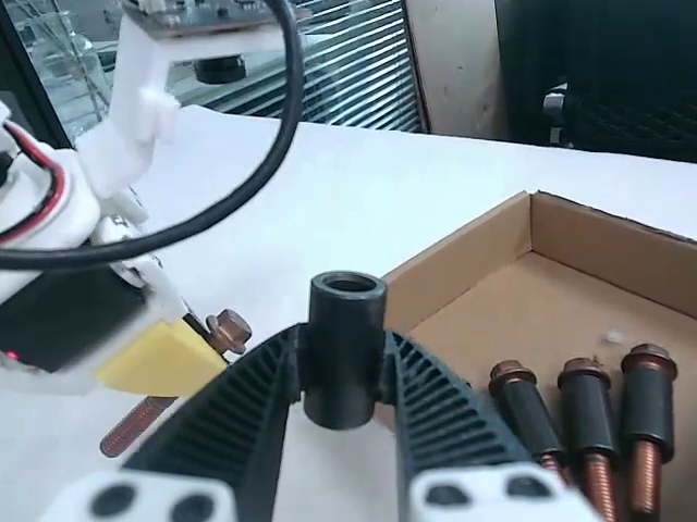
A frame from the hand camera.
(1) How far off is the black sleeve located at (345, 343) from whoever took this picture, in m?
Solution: 0.118
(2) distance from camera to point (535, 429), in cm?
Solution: 21.0
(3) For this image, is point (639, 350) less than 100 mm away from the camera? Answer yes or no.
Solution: no
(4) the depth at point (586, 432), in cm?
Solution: 20.3
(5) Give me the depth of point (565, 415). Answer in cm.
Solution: 22.2
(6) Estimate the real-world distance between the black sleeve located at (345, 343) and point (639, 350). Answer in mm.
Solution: 182
